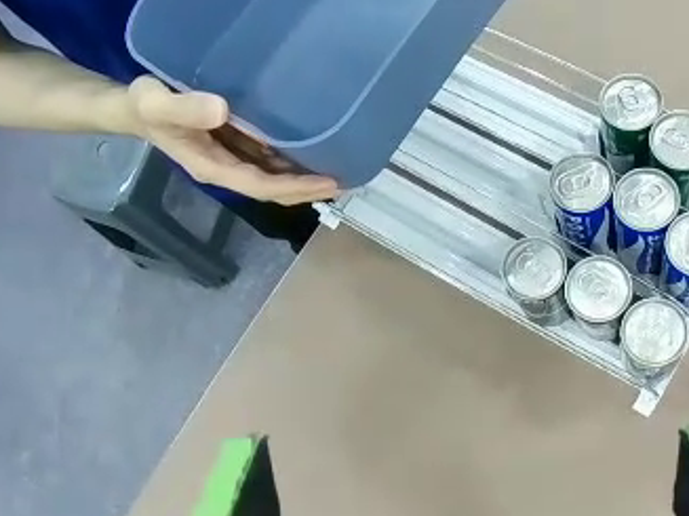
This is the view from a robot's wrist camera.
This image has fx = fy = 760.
How far does the surface at x=156, y=392 lie from the point of view of this shot? (in centimeters) -> 181
How far into the scene is the surface at x=140, y=300, counting from the camera? (in centimeters) -> 190
What distance separates the surface at x=300, y=491 from the camera? (in centimeters) -> 72
camera to the surface at x=89, y=304 distance pls
(in centimeters) -> 195
I need to know: is the surface at x=546, y=462 over 100 cm from the camera? -> no
